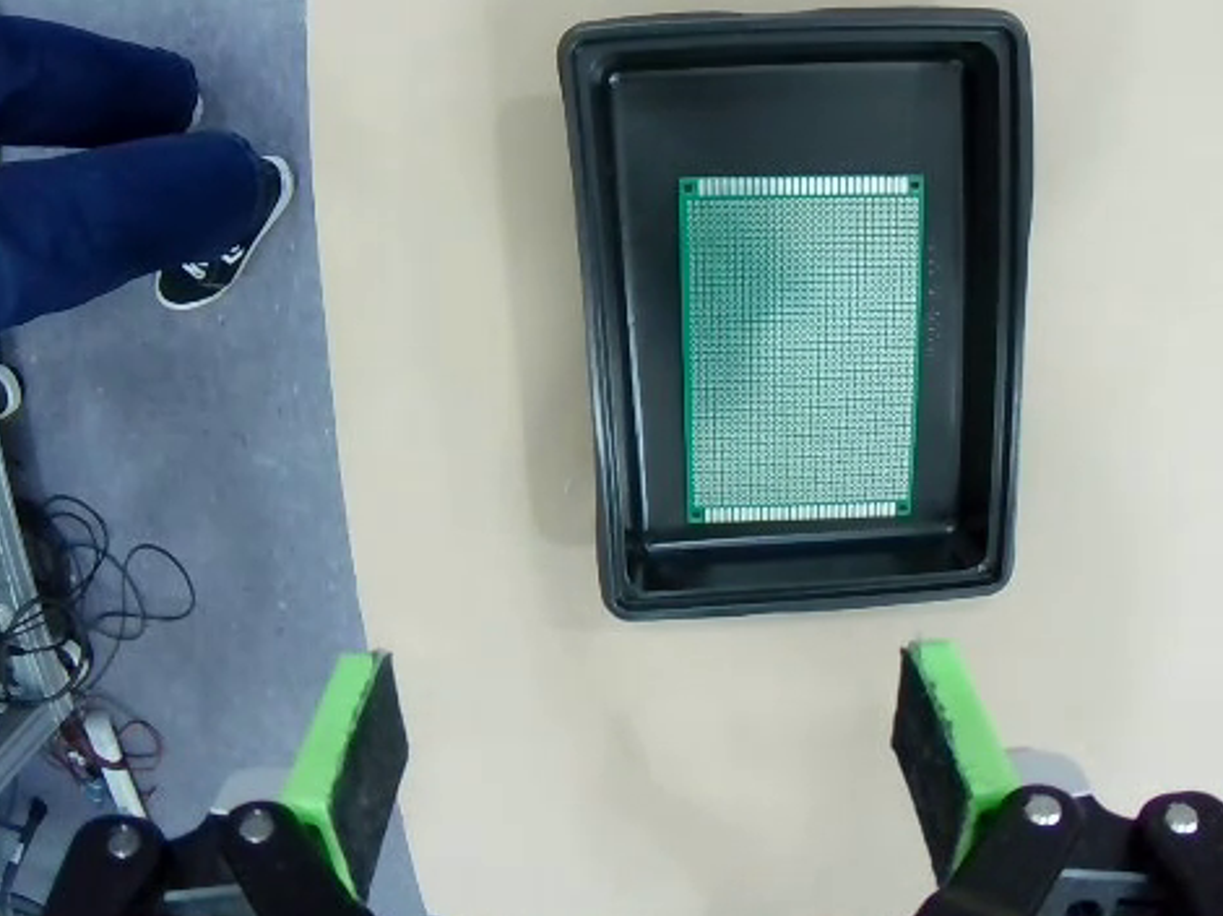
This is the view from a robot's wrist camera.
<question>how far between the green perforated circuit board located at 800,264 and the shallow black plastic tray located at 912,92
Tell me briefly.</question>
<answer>~6.7 centimetres</answer>
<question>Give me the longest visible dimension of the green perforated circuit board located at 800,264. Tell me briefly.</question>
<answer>That's around 11.8 centimetres.</answer>
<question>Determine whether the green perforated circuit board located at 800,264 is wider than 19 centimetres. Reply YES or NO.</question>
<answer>NO.</answer>
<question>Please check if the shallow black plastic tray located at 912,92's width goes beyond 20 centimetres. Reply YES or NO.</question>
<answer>NO.</answer>
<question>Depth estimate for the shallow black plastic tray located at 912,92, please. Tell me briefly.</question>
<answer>Maybe 28.3 centimetres.</answer>
